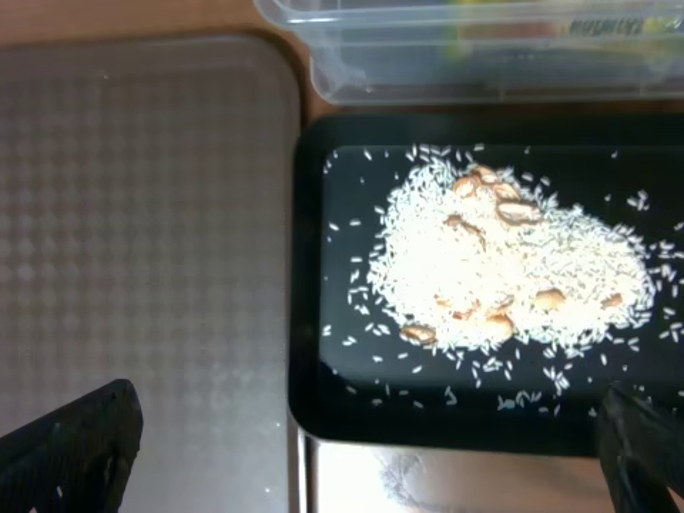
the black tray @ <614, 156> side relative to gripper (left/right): right
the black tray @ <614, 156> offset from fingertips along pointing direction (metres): 0.207
